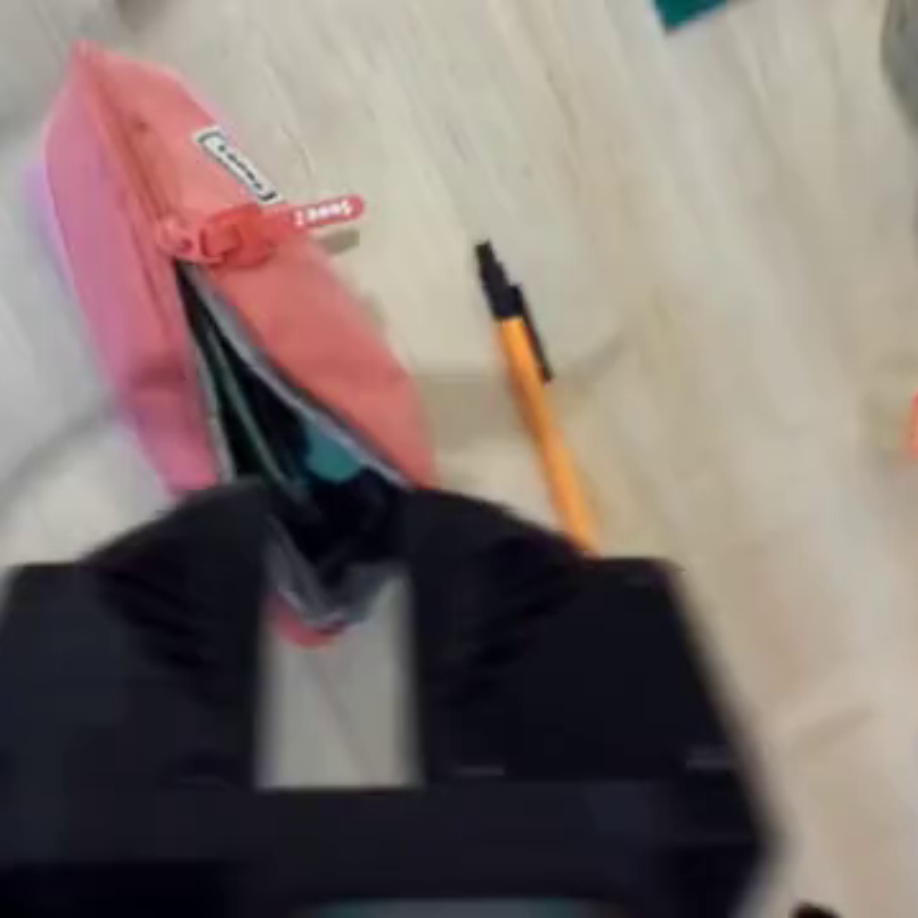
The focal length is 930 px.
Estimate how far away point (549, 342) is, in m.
0.397
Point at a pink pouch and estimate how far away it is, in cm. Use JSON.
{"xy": [146, 243], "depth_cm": 28.6}
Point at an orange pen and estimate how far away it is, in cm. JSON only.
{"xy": [518, 340], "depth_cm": 38.7}
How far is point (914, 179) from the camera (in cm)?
40.6
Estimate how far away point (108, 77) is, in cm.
29.1
